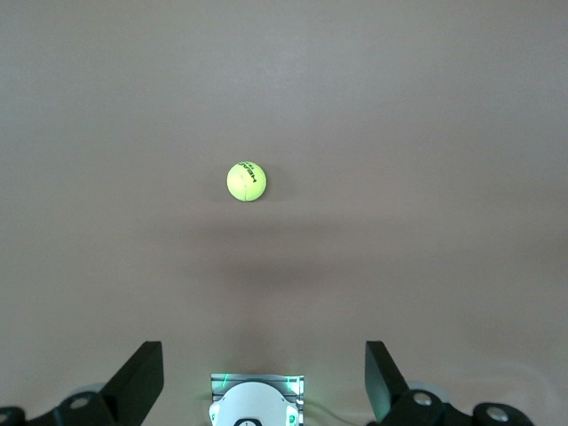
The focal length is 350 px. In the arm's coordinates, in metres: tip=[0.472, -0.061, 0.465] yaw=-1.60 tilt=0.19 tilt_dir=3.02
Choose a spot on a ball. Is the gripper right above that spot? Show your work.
Ball: at (245, 177)
Where the gripper would land: (285, 180)
Offset right in the image ≈ -0.064 m
Offset up in the image ≈ 0.014 m
Image right, in the arm's axes = (cos(yaw), sin(yaw)) = (cos(-1.60), sin(-1.60)) = (-0.029, -1.000)
Image up, in the arm's axes = (-sin(yaw), cos(yaw)) = (1.000, -0.029)
Move = offset right * image right + offset up * image up = -0.064 * (-0.029, -1.000) + 0.014 * (1.000, -0.029) = (0.016, 0.064) m
Goal = tip + move = (0.472, -0.061) + (0.016, 0.064) = (0.488, 0.003) m
Length of the move = sqrt(0.016^2 + 0.064^2) = 0.066 m
Lined up (within 0.02 m)? 0.066 >= 0.02, so no
